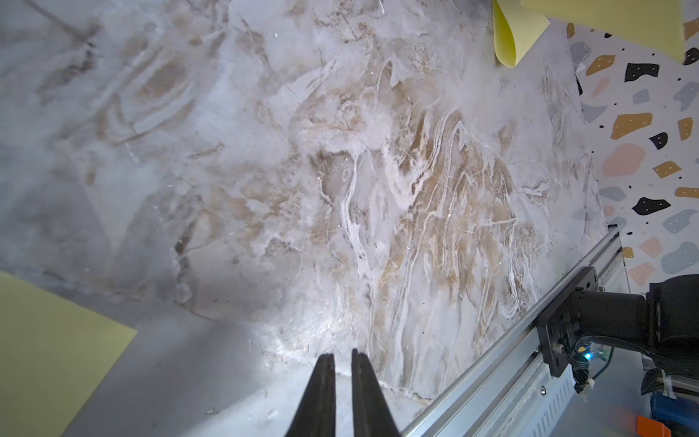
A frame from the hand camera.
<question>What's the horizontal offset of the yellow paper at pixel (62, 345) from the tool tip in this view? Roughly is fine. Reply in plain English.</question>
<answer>Around 111 millimetres to the left.</answer>
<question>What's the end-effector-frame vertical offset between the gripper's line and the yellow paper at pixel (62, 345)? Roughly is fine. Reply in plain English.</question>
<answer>Nudge it 6 millimetres up.</answer>
